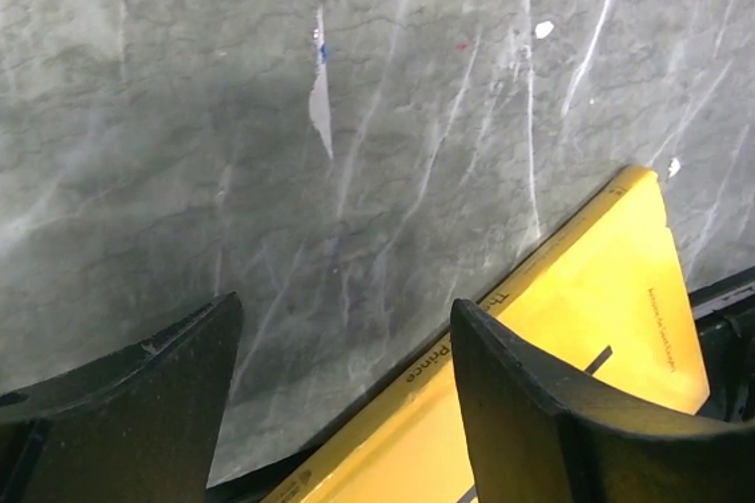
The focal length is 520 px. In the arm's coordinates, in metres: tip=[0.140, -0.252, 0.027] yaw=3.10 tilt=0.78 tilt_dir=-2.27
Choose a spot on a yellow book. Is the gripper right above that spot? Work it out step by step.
Yellow book: pixel (384, 495)
Going straight down, the gripper lands at: (314, 288)
Offset right in the picture ≈ 0.018 m
Offset up in the picture ≈ -0.075 m
Picture right, in the arm's axes = (cos(yaw), sin(yaw)) = (cos(3.10), sin(3.10)) = (-0.999, 0.042)
Picture up, in the arm's axes = (-sin(yaw), cos(yaw)) = (-0.042, -0.999)
Move = offset right × picture right + offset up × picture up = 0.018 × (-0.999, 0.042) + (-0.075) × (-0.042, -0.999) = (-0.015, 0.076) m
Goal = tip + move = (0.140, -0.252) + (-0.015, 0.076) = (0.125, -0.176) m
Length of the move = √((-0.015)² + 0.076²) = 0.077 m
Lined up (within 0.02 m)? 0.077 ≥ 0.02, so no
